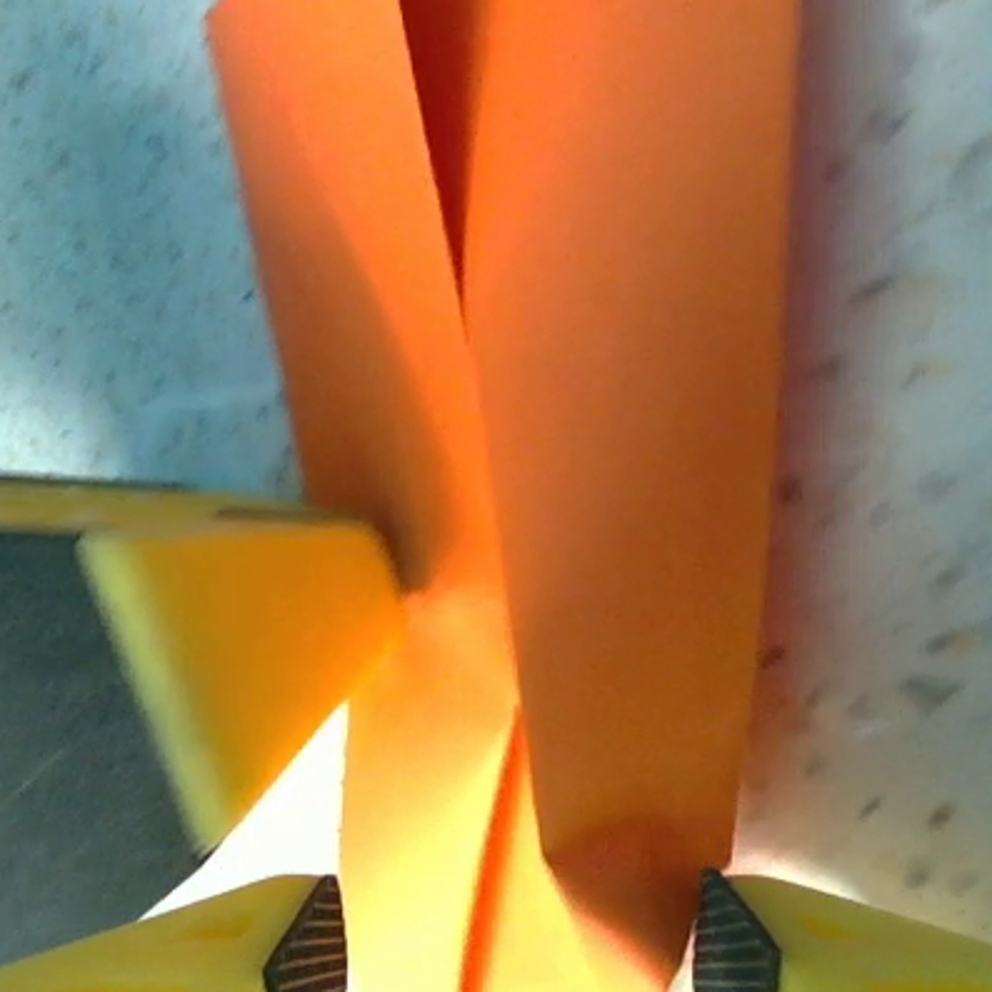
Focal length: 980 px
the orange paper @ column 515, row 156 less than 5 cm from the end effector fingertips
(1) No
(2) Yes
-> 1
